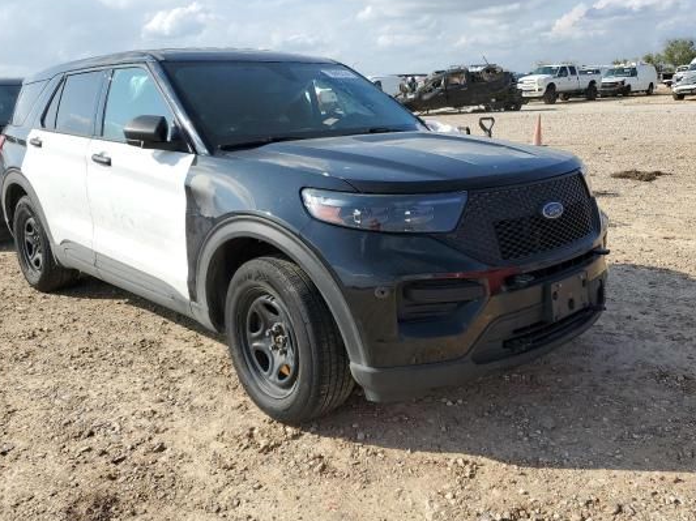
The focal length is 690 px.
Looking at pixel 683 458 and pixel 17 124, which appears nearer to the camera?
pixel 683 458

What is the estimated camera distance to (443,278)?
9.27 ft

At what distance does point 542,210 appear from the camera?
3.11 m

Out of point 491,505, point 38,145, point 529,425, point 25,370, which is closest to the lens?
point 491,505

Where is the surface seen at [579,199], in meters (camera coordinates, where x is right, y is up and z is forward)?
(1.15, 0.31, 3.42)

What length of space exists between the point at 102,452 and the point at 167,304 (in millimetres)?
986

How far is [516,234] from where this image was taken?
301cm

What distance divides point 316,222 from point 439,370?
2.65 ft

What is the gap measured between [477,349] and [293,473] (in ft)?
3.22

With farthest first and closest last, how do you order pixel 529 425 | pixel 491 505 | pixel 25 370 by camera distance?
pixel 25 370 > pixel 529 425 > pixel 491 505

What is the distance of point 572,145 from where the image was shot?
578 inches

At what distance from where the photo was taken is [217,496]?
2.93 meters

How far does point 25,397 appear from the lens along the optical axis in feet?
13.0

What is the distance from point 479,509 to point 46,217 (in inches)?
154

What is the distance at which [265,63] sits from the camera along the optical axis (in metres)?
4.34

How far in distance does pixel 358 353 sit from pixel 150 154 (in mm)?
1800

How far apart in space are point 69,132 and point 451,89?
2399 cm

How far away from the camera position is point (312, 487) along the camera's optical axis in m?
2.96

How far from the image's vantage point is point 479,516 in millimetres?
2694

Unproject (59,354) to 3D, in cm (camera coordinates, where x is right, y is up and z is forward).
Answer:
(-188, -61, 457)

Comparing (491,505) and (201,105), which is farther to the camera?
(201,105)

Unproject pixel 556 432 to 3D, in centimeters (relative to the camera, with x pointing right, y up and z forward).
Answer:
(98, -81, 324)
